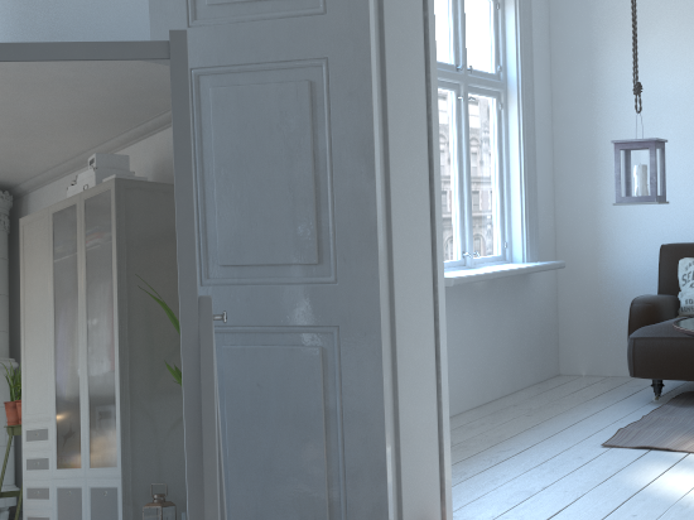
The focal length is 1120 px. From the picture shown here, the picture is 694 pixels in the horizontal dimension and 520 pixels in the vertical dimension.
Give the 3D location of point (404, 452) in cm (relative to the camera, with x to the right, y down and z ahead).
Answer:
(16, 53, 309)

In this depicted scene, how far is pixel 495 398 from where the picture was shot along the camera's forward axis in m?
6.24

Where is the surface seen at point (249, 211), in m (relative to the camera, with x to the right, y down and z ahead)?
(-0.27, -0.13, 3.13)

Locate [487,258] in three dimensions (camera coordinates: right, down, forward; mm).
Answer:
(799, -11, 6313)

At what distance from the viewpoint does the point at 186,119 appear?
2552 millimetres

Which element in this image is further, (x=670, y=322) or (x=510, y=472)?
(x=670, y=322)

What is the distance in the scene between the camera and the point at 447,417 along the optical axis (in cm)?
330

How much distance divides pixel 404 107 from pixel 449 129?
2916mm

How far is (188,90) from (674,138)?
4.65 meters

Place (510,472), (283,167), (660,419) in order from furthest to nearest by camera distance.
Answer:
(660,419) > (510,472) > (283,167)

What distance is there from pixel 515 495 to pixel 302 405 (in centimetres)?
136

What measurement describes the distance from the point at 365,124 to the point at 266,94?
0.30 meters

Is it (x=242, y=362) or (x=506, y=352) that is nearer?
(x=242, y=362)

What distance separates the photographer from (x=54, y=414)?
8.24ft

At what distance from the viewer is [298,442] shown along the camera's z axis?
310cm

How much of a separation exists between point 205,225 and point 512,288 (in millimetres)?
3547

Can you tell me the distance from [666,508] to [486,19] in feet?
11.2

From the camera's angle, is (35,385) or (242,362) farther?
(242,362)

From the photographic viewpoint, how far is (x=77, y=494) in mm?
2505

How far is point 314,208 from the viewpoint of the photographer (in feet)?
10.0

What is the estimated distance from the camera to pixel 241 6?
3.11m

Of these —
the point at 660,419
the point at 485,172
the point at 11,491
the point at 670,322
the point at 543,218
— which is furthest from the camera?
the point at 543,218

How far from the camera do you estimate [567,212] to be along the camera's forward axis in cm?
697
